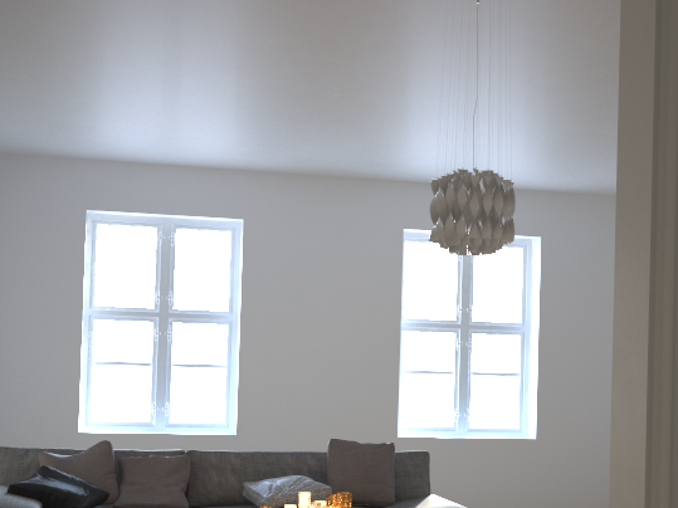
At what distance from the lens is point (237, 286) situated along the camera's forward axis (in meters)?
9.10

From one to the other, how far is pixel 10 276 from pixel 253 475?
310 cm

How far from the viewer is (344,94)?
253 inches

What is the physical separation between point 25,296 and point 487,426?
391 centimetres

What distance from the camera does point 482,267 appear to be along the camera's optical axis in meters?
9.55

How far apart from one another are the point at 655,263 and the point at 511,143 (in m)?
5.75

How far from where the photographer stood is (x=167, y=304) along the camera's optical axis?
8.99 metres

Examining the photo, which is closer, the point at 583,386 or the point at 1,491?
the point at 1,491

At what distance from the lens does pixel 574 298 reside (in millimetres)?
9414

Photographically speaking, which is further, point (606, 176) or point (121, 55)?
point (606, 176)

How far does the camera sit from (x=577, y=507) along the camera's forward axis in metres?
9.24

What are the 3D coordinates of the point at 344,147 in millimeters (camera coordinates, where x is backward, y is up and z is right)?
(-7918, 741, 39)

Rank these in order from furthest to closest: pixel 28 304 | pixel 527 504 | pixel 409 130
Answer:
pixel 527 504, pixel 28 304, pixel 409 130

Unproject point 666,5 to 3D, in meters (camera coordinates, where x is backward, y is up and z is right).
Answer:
(-1.94, 0.43, 0.57)

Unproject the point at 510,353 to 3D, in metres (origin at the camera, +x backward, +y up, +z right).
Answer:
(-9.53, -0.86, 1.48)

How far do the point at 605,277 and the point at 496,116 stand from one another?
3188mm

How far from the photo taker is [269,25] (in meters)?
5.20

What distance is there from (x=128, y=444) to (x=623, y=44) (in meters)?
7.15

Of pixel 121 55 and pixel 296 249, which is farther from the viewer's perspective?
pixel 296 249

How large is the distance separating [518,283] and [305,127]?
308 centimetres

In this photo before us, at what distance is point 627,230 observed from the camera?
1.99 m

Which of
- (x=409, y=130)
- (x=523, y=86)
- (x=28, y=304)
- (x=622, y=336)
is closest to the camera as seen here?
(x=622, y=336)

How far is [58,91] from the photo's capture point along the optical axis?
21.7 feet
